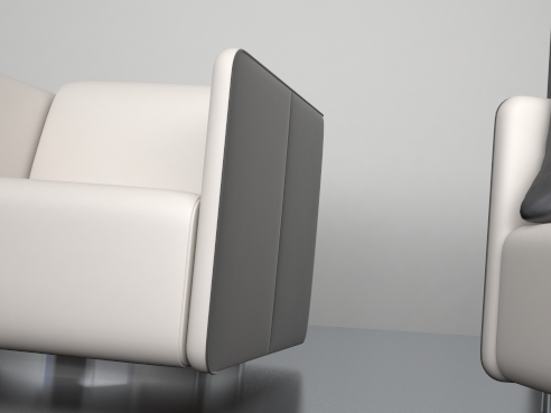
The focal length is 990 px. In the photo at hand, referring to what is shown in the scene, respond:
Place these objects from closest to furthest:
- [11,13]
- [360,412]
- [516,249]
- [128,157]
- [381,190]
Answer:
[360,412]
[516,249]
[128,157]
[11,13]
[381,190]

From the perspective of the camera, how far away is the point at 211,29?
4021 millimetres

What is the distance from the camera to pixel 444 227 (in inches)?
164

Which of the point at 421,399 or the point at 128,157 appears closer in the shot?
the point at 421,399

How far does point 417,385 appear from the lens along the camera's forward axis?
2.30 meters

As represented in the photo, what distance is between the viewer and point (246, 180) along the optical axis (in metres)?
1.94

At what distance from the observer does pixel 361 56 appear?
163 inches

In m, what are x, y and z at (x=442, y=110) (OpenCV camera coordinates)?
(0.72, -0.41, 4.19)

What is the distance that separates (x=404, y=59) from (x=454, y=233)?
771 millimetres

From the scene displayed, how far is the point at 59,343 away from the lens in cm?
187

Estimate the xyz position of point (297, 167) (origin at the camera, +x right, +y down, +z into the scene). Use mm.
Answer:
(53, -94, 2357)

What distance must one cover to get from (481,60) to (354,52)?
573mm

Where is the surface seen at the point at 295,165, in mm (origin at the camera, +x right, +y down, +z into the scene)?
(47, -99, 2333)

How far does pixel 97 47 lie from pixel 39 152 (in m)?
1.48

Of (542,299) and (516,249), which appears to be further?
(516,249)

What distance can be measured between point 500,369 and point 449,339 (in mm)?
1843

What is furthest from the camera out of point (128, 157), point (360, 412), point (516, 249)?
point (128, 157)

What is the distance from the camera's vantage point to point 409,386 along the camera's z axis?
7.44 feet

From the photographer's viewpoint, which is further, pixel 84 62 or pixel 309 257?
pixel 84 62

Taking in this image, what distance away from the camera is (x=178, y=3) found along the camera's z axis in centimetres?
400

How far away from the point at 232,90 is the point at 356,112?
2342mm

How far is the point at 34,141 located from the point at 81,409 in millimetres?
1083

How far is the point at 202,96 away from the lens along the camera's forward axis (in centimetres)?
252
